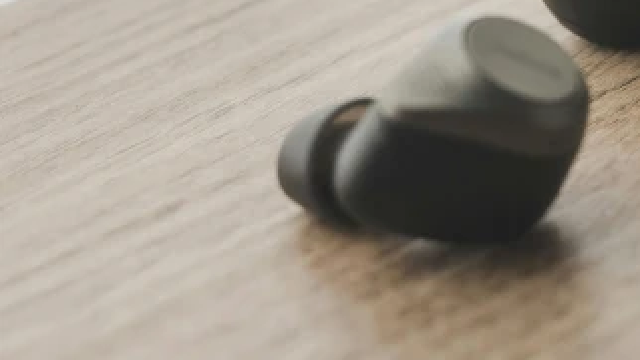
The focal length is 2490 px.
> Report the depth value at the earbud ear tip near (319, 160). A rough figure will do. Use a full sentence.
The distance between the camera and the earbud ear tip near (319, 160) comes out to 22 cm.
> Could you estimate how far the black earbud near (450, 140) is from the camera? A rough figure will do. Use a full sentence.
The black earbud near (450, 140) is at a depth of 21 cm.
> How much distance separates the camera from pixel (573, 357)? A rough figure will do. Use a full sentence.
Relative to the camera, pixel (573, 357) sits at a depth of 20 cm.
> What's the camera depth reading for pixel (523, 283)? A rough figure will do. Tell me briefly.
From the lens, pixel (523, 283) is about 21 cm away.
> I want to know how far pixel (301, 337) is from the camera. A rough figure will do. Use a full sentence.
The estimated depth of pixel (301, 337) from the camera is 21 cm.
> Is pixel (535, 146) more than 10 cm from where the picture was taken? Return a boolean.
true
